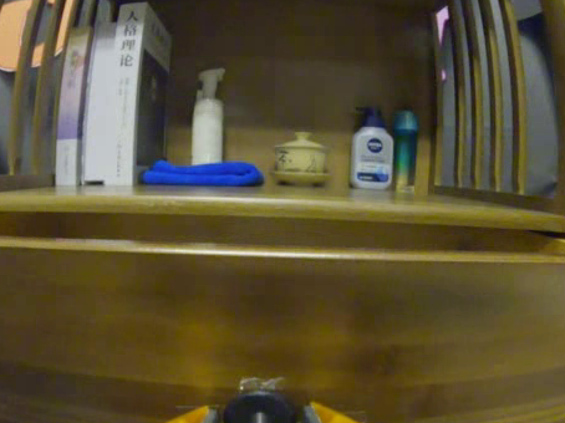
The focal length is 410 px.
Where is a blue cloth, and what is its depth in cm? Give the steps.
Pixel: (230, 172)
Opposite edges: (145, 172), (261, 174)
Apparent size = sqrt((261 - 145)^2 + (174 - 172)^2) = 116 px
Actual size ≈ 14.1 cm
Distance = focal length * actual size / apparent size = 410 * 14.1 / 116 = 49.8 cm
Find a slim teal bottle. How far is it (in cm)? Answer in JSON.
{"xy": [407, 128], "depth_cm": 56.1}
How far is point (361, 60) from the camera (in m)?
0.562
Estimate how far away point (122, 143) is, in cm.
43.7
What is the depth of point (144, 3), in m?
0.389
